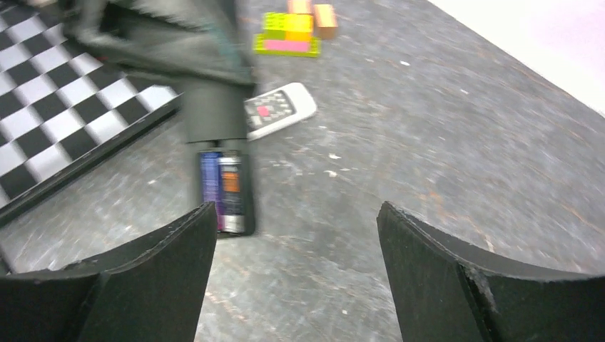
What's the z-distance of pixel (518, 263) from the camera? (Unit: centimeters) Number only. 7.6
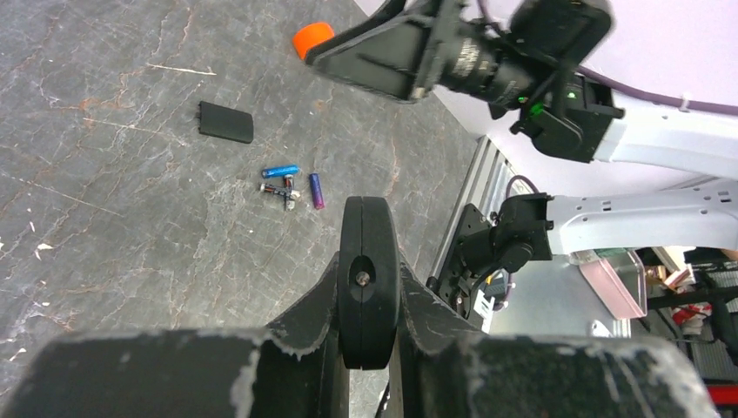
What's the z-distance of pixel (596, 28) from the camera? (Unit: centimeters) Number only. 26.7
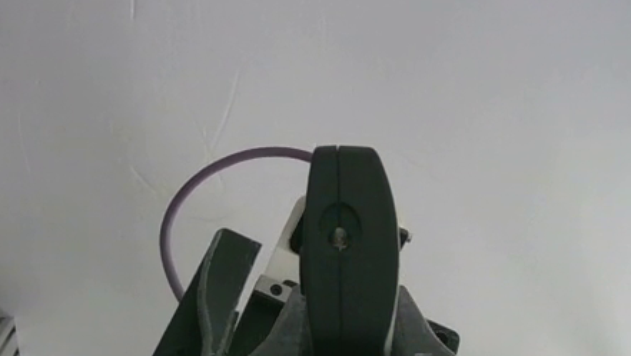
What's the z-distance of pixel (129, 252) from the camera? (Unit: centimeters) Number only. 75.0
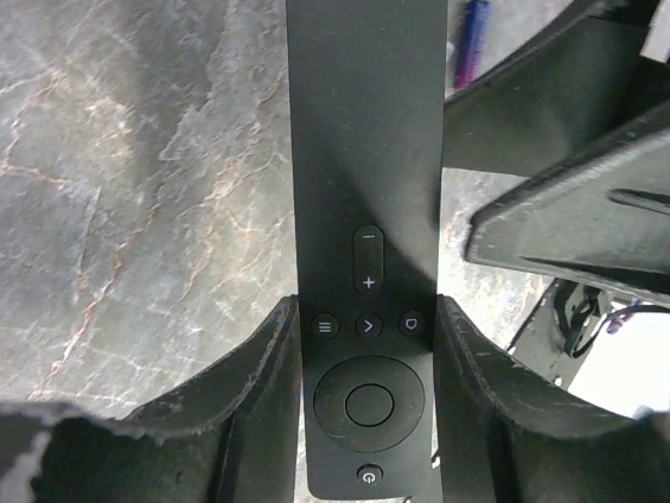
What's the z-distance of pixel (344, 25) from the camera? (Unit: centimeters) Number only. 11.9
